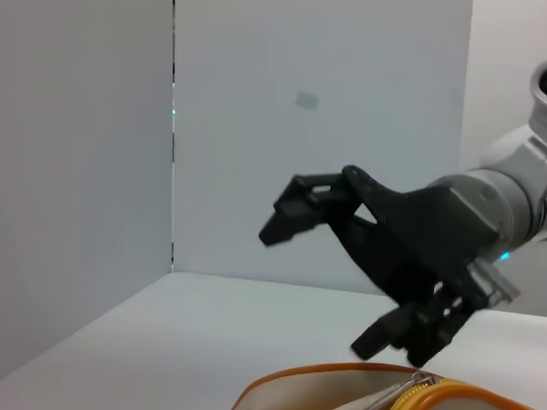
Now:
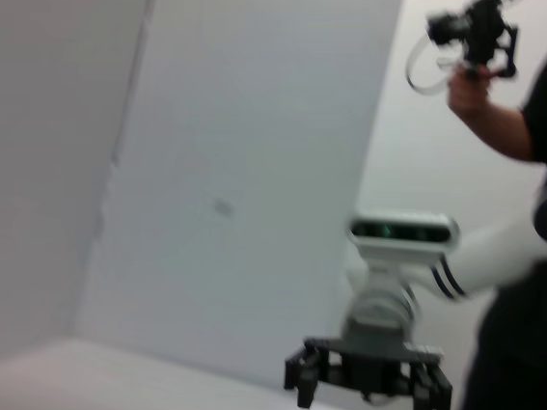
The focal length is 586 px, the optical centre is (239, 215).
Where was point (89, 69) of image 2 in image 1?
out of view
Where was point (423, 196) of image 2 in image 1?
[521, 53]
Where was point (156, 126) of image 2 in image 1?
[217, 27]
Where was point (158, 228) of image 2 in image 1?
[241, 143]
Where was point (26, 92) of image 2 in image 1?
[68, 9]
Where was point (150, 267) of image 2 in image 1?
[240, 188]
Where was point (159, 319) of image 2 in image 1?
[261, 242]
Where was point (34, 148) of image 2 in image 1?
[90, 75]
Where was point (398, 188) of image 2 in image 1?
[491, 50]
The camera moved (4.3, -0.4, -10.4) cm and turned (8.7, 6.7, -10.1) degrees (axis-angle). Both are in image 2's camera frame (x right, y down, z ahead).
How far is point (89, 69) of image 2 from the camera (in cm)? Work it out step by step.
Same point in image 1: out of view, so can't triangulate
Estimated depth ≈ 85.1 cm
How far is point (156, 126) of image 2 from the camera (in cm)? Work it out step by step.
Same point in image 1: (217, 27)
Lens distortion: small
Without the rotation = (217, 27) rotated by (-8.7, -6.7, 10.1) degrees = (175, 113)
Shift in x = 175 - 156 = 19 px
Pixels from centre = 175 - 239 = -64 px
Depth = (focal length × move right - pixels from centre × move ahead) / shift = (586 × 4.3 - (-64) × (-10.4)) / 19 = (2519.8 - 665.6) / 19 = 1854.2 / 19 = 97.6 cm
